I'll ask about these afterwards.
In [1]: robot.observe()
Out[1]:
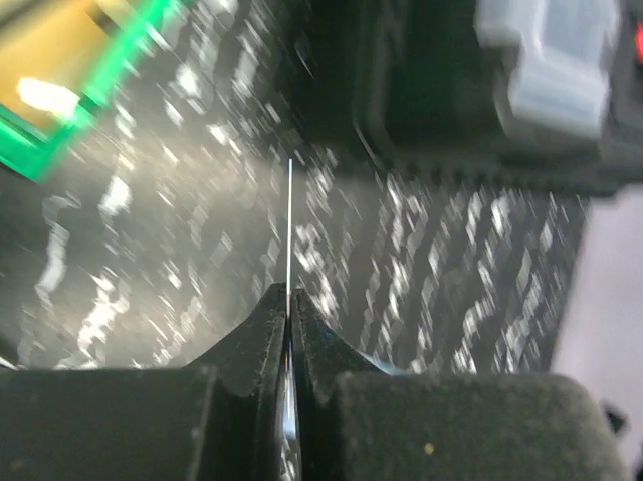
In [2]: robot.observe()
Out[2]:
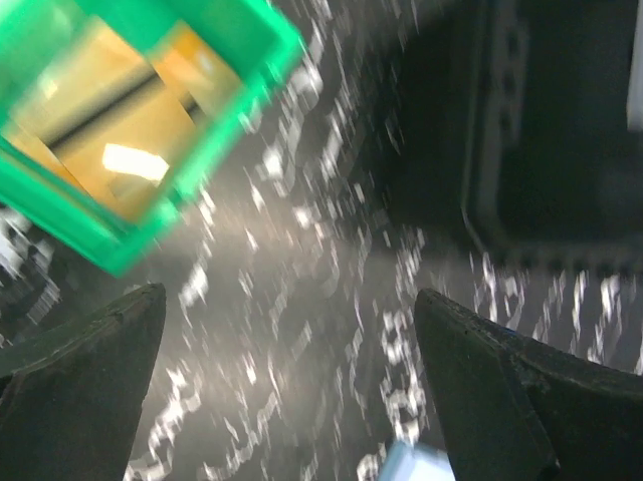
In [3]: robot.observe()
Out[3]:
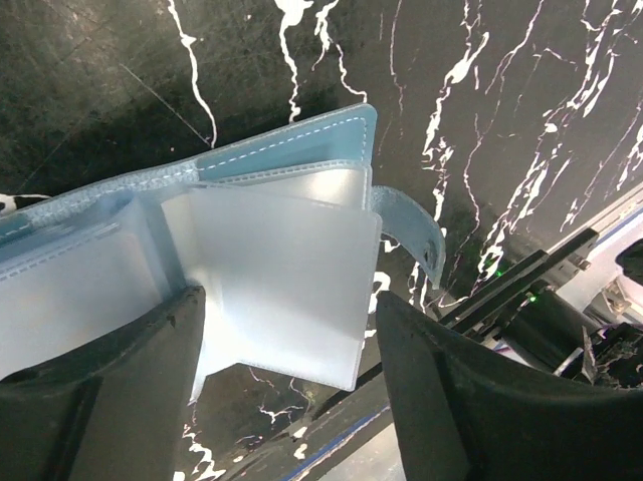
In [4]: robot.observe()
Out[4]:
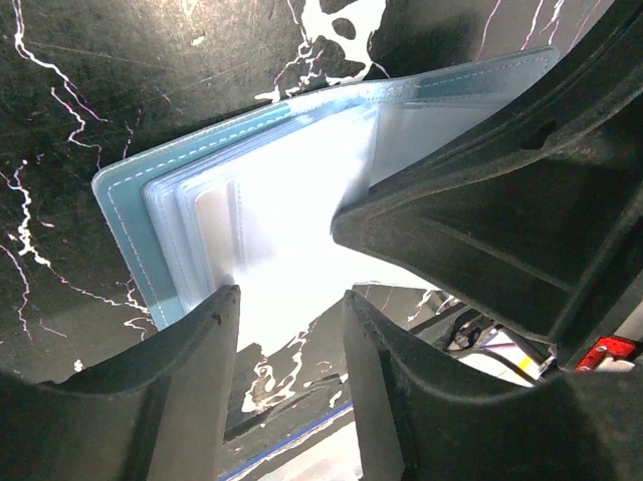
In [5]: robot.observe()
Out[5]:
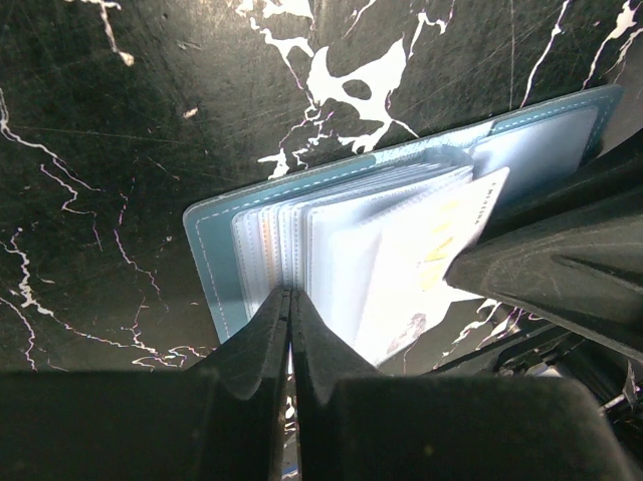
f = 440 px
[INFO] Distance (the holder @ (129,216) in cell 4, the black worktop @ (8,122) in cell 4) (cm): 3.7
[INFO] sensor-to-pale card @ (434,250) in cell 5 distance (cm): 15.7
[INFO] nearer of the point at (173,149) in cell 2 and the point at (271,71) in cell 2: point at (271,71) in cell 2
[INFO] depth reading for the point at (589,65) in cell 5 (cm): 14.9
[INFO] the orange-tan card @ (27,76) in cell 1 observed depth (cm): 28.5
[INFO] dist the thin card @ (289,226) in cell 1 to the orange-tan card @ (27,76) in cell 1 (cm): 24.1
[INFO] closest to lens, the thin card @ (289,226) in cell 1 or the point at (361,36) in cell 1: point at (361,36) in cell 1
